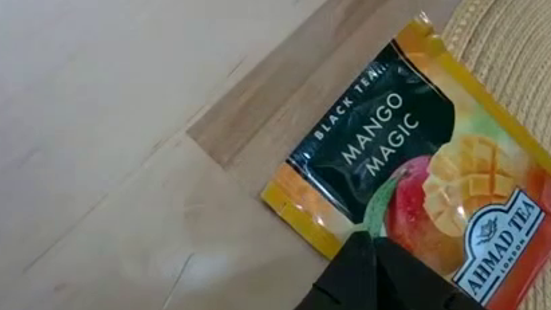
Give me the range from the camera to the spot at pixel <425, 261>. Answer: 4.0 in
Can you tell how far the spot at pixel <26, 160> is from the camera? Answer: 3.1 in
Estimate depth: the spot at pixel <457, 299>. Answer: 2.7 in
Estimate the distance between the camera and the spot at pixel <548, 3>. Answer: 6.1 in
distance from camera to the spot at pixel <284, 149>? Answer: 3.9 in
